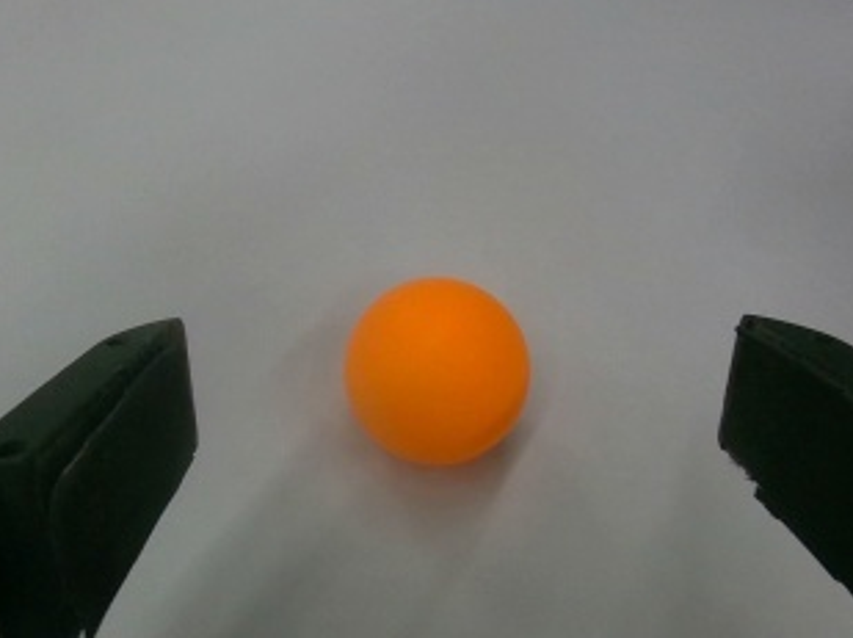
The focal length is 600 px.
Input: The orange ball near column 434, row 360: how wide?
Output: 1.4 in
